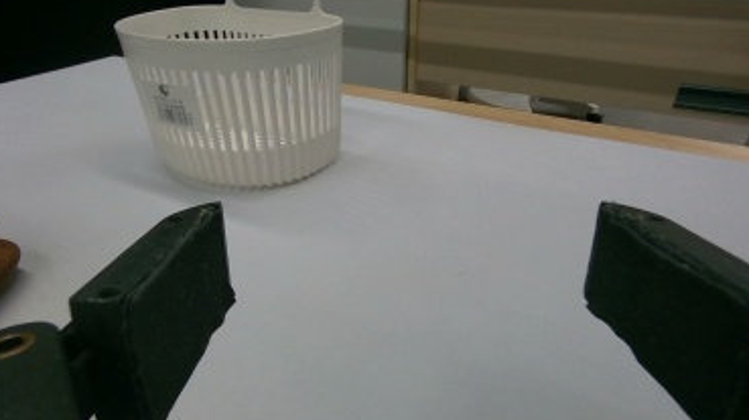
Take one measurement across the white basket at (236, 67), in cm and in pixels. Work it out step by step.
Physical span ≈ 13.9 cm
Edge pixels: (142, 107), (340, 41)
Apparent span = √((340 − 142)² + (107 − 41)²) = 209 px
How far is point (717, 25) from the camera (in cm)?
110.5
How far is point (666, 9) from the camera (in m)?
1.135
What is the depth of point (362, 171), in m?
0.325
